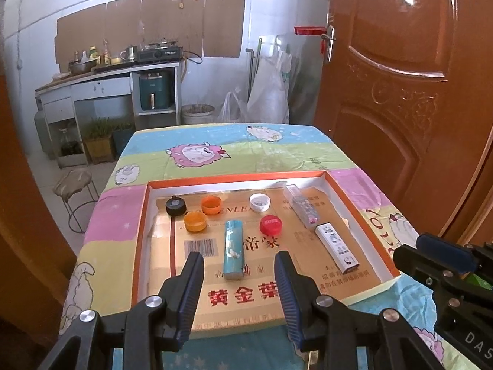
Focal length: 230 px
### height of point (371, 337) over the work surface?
roughly 15.0 centimetres

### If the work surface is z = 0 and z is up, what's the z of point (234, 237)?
roughly 1.6 centimetres

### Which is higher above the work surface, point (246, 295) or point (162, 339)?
point (162, 339)

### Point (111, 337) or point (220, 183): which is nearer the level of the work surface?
point (220, 183)

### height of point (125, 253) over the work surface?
roughly 0.0 centimetres

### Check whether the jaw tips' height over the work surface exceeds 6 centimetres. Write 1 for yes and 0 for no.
1

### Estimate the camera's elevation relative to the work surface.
roughly 22.4 centimetres

